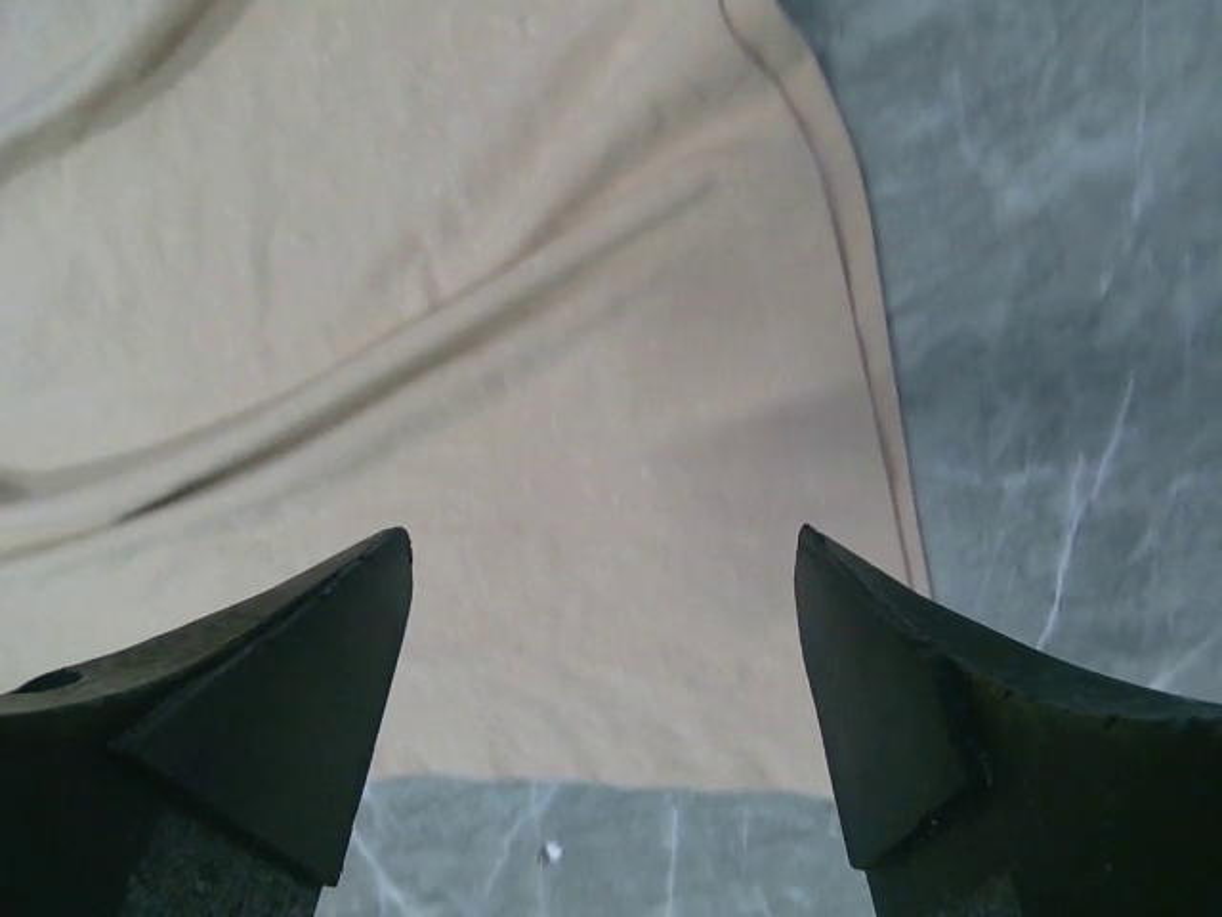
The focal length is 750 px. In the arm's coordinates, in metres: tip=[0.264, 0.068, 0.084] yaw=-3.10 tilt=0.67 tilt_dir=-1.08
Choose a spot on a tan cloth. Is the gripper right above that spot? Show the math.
Tan cloth: pixel (506, 277)
Going straight down, the gripper lands at: (695, 451)
Error right in the image: about -0.056 m
Error up in the image: about 0.048 m
Image right, in the arm's axes = (cos(yaw), sin(yaw)) = (cos(-3.10), sin(-3.10)) = (-0.999, -0.042)
Image up, in the arm's axes = (-sin(yaw), cos(yaw)) = (0.042, -0.999)
Move = error right * image right + error up * image up = -0.056 * (-0.999, -0.042) + 0.048 * (0.042, -0.999) = (0.058, -0.046) m
Target = tip + move = (0.264, 0.068) + (0.058, -0.046) = (0.322, 0.022) m
Distance to move = sqrt(0.058^2 + (-0.046)^2) = 0.074 m
Lined up (within 0.02 m)? 0.074 >= 0.02, so no
